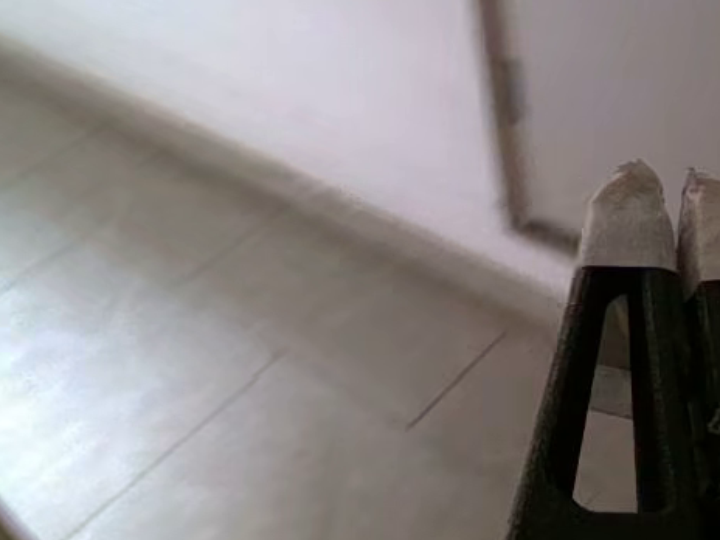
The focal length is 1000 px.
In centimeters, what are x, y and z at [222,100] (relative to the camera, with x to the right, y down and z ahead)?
(-25.6, -33.5, 207.6)

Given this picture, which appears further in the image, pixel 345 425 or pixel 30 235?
pixel 30 235

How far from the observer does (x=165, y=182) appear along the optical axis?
2.248 m

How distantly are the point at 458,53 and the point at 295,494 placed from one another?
0.699m

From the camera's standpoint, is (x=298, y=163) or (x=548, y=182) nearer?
(x=548, y=182)

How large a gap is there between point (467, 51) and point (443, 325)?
51.4 cm

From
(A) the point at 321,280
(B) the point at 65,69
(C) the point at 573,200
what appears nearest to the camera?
(C) the point at 573,200

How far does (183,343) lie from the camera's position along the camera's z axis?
187.8cm

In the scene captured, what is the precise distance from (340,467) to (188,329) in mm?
451

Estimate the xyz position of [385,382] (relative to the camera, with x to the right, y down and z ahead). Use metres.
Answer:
(0.048, 0.182, 1.696)

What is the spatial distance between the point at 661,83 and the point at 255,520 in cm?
86.4

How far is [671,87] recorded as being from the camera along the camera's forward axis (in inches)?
48.91

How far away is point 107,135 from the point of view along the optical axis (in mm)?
2431

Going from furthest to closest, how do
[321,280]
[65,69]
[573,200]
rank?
1. [65,69]
2. [321,280]
3. [573,200]

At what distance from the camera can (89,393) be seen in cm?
184.2

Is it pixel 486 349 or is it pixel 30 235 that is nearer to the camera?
pixel 486 349

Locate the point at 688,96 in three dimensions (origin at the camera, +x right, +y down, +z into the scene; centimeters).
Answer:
(41.4, -22.2, 123.1)

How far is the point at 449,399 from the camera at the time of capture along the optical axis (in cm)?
164.2

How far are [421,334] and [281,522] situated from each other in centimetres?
39.7

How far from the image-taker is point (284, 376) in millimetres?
1762

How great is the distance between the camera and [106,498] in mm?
1666

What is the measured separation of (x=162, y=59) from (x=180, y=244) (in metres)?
0.385

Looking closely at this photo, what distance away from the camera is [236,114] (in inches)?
81.49
